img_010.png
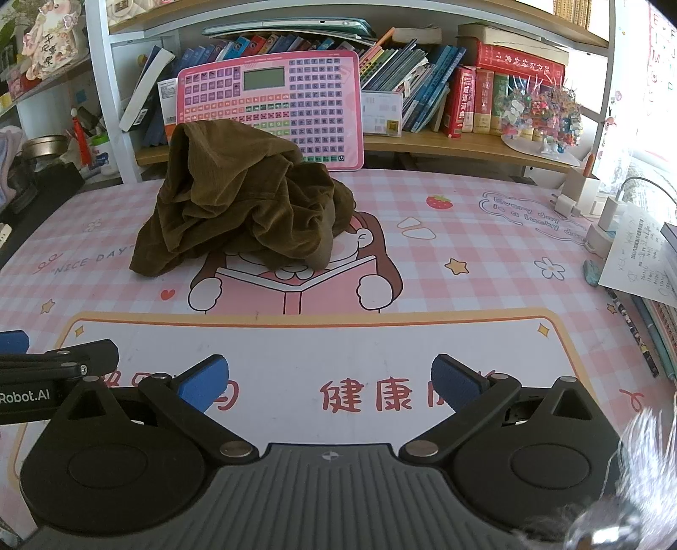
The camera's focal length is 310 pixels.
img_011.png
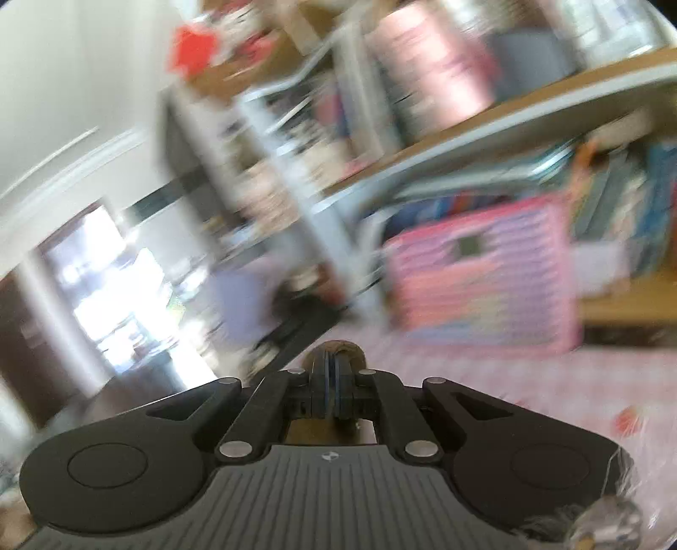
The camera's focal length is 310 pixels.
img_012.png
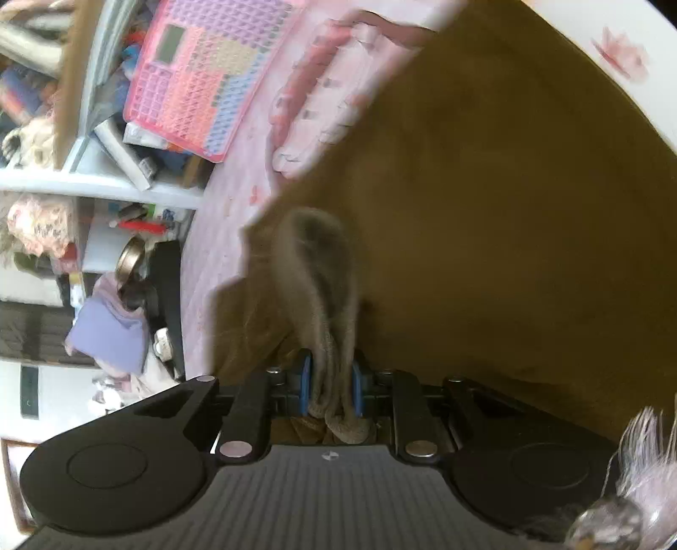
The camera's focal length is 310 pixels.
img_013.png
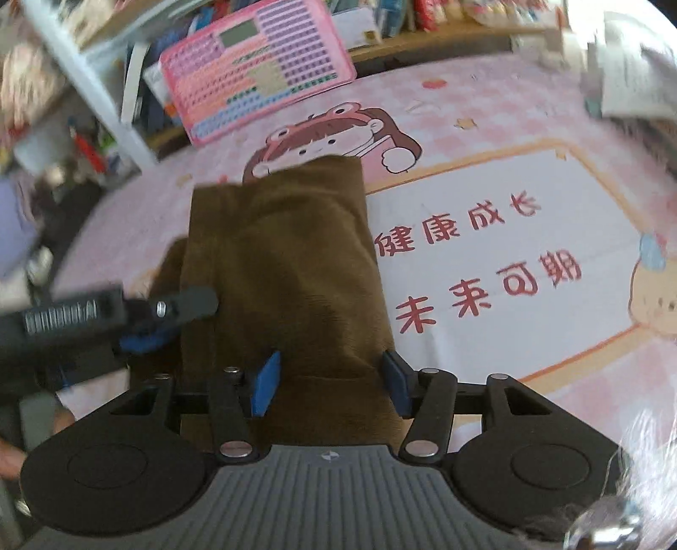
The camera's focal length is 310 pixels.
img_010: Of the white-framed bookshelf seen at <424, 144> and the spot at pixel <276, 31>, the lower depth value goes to the spot at pixel <276, 31>.
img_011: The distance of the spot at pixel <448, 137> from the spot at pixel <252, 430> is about 38.1 centimetres.
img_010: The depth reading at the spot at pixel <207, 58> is 44.7 centimetres.
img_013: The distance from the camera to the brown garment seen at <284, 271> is 17.5 centimetres.
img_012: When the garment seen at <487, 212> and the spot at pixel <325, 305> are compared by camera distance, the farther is the spot at pixel <325, 305>.
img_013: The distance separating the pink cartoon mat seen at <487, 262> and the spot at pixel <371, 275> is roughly 8.5 centimetres.
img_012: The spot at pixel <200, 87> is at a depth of 38.4 centimetres.
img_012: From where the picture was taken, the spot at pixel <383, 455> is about 5.5 centimetres away.
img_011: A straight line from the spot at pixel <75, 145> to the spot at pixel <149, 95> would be 99.6 centimetres long.
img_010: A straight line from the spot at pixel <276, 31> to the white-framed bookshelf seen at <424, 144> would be 31.5 centimetres long.
